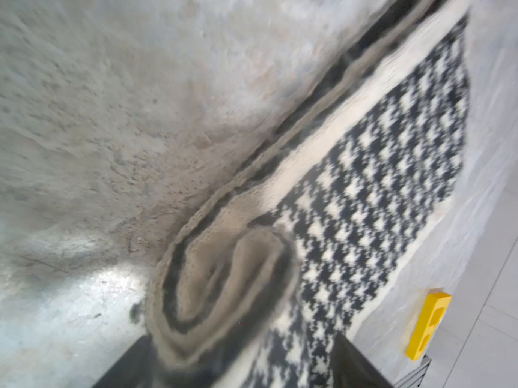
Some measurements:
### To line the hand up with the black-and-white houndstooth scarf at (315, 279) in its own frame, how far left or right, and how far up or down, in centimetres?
Move the gripper 4.8 cm to the right and 3.9 cm down.

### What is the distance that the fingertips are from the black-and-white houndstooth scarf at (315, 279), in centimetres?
I'd put it at 9.3 cm.

